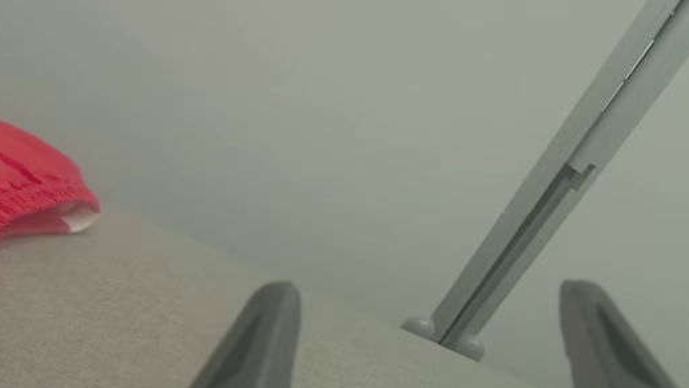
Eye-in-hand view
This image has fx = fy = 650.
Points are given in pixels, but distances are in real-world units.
| distance between the point at (x=226, y=155) and the point at (x=371, y=274) | 20.5 centimeters |
| additional distance the point at (x=620, y=30) beyond the point at (x=82, y=235) | 24.9 centimeters |
| distance between the point at (x=457, y=343) and the point at (x=407, y=26) | 38.4 centimeters |
